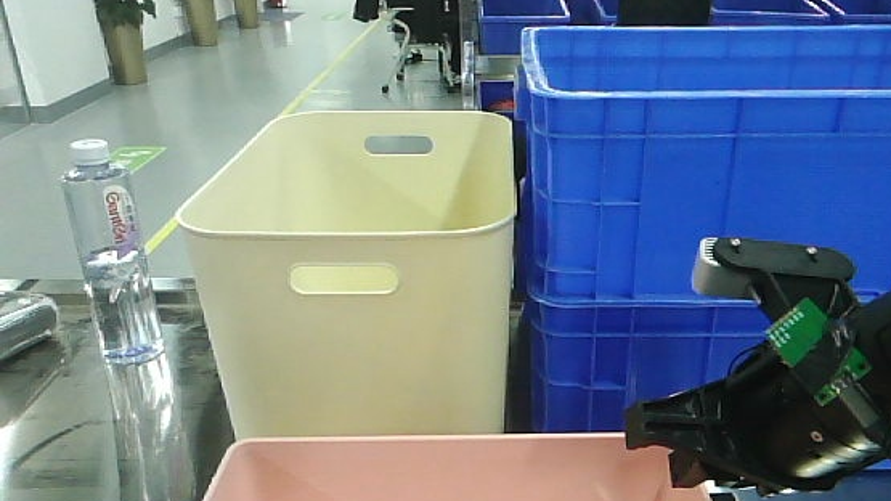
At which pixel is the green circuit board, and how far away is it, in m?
(803, 331), 0.341 m
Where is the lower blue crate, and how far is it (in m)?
(586, 360), 0.638 m
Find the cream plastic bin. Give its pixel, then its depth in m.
(355, 276), 0.946 m
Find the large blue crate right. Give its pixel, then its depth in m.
(641, 146), 0.558 m
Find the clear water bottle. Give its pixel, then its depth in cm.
(101, 195), 77.1 cm
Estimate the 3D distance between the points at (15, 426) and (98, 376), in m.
0.097
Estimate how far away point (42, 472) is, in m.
0.679
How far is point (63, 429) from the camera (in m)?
0.744
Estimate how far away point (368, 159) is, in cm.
89.3
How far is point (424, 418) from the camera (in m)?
0.632
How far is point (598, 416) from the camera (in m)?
0.660
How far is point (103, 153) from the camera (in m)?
0.767
